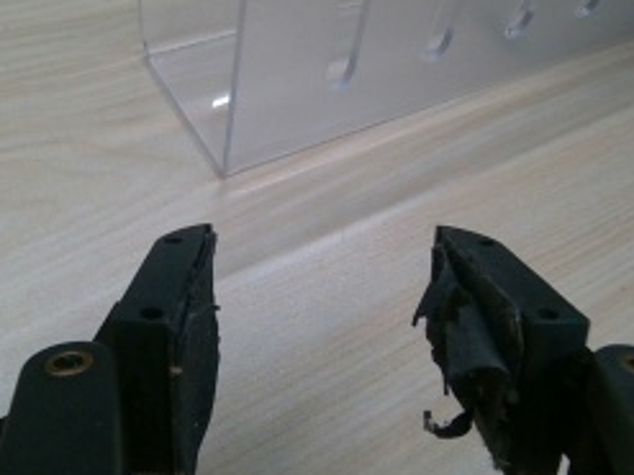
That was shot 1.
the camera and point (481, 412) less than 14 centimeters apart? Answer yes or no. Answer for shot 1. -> Yes.
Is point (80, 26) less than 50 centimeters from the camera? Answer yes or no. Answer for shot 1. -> Yes.
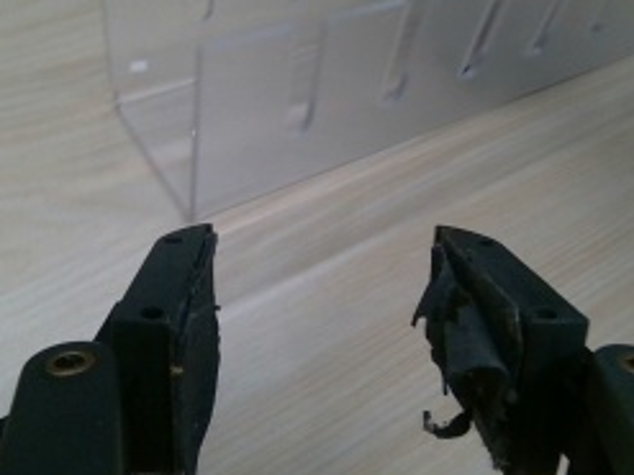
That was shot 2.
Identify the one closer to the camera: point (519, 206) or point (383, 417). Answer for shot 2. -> point (383, 417)
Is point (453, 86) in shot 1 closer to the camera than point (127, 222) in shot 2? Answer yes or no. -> No.
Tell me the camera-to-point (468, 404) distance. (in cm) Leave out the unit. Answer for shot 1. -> 8.9
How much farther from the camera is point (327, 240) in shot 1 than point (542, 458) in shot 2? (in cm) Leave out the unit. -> 9.8
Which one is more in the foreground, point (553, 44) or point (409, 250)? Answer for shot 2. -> point (409, 250)
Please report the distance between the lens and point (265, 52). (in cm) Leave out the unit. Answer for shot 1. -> 14.5
